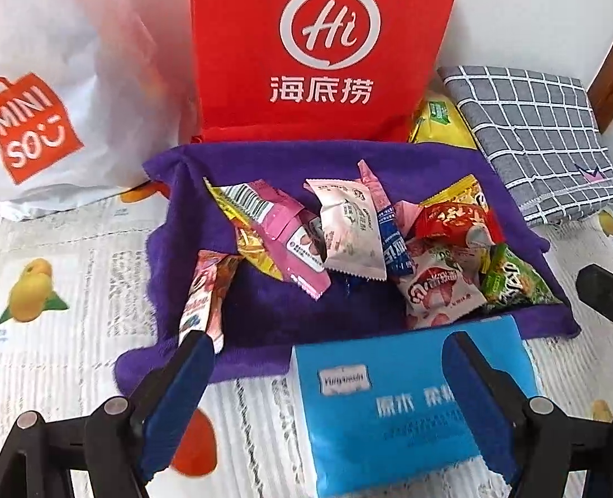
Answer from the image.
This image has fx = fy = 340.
What's the camera depth reading for the pink-red stick packet at pixel (208, 297)?
1. 3.7 inches
2. 1.7 inches
3. 8.1 inches
4. 0.8 inches
3. 8.1 inches
Estimate the distance from the camera to the purple cloth at pixel (279, 308).
1. 10.0 inches
2. 5.8 inches
1. 10.0 inches
The tablecloth at pixel (55, 359) closer than the folded grey checked cloth at pixel (535, 134)?
1. Yes
2. No
1. Yes
